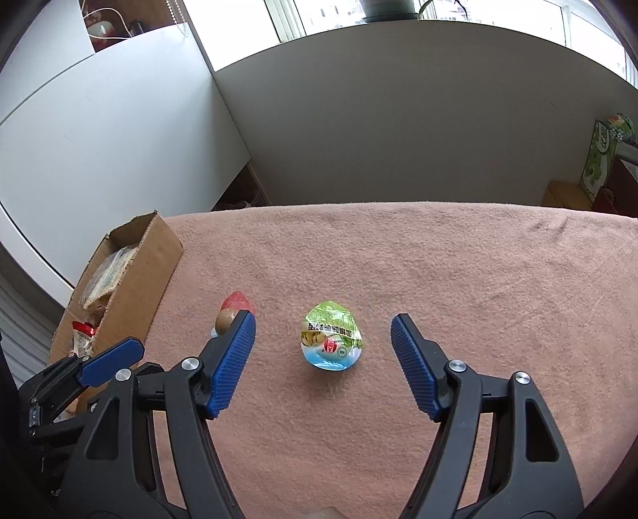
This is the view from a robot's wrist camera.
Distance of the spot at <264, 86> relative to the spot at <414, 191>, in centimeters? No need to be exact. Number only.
52

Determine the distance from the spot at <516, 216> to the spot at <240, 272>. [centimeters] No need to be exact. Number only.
27

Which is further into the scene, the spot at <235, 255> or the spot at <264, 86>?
spot at <264, 86>

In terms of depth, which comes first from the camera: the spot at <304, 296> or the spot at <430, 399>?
spot at <430, 399>

